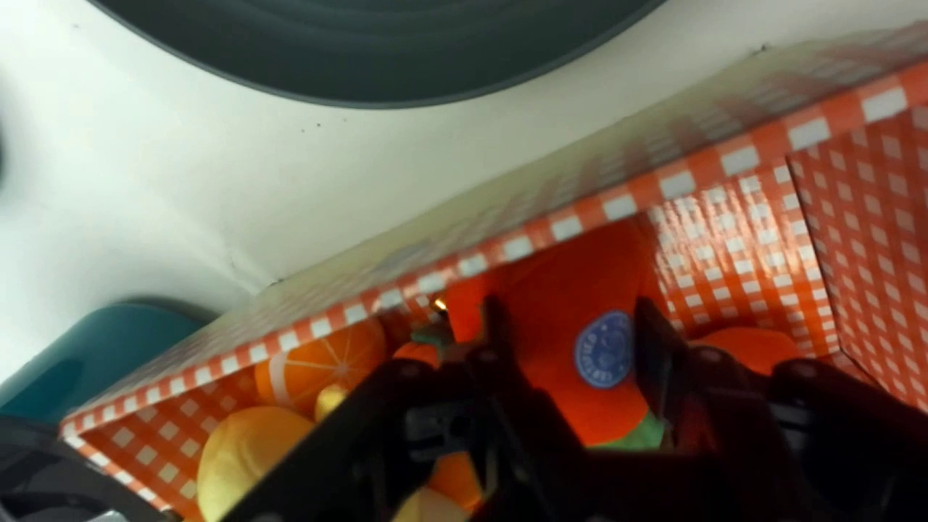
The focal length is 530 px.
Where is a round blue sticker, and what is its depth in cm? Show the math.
Position in the image: (604, 350)
Opposite edges: (603, 314), (603, 389)
Size in the image = 389 - 314 = 75 px
Physical size ~ 2.2 cm
Distance = focal length * physical size / size in the image = 530 * 2.2 / 75 = 15.5 cm
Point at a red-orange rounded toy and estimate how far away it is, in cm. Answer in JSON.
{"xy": [547, 359], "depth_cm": 14.9}
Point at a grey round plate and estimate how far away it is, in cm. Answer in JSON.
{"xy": [384, 61], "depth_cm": 16.9}
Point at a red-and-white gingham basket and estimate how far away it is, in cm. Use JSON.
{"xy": [518, 249], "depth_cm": 10.8}
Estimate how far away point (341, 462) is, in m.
0.091
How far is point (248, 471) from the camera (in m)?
0.180
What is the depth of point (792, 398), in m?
0.115
